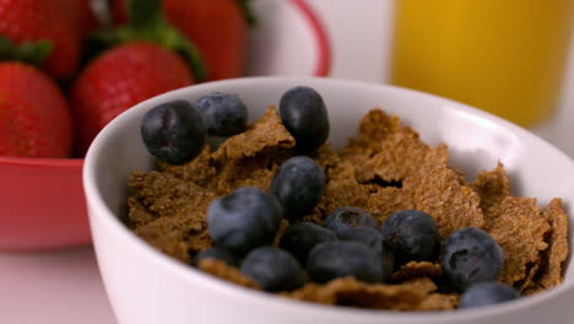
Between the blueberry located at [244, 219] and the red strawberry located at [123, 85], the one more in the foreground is the blueberry.
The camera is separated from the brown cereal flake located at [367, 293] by 0.19 metres.
